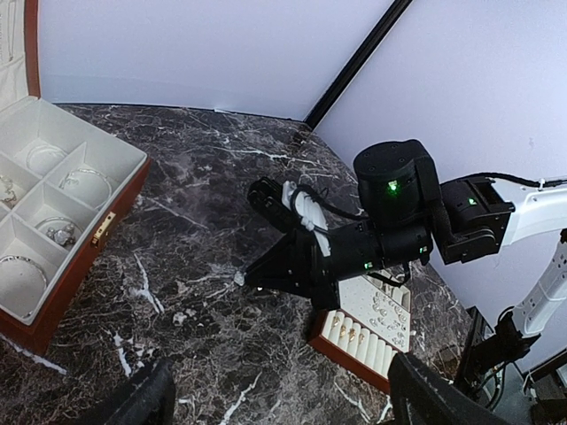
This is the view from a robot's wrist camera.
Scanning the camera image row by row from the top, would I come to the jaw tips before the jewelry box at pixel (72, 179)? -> No.
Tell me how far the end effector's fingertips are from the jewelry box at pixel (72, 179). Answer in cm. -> Approx. 32.9 cm.
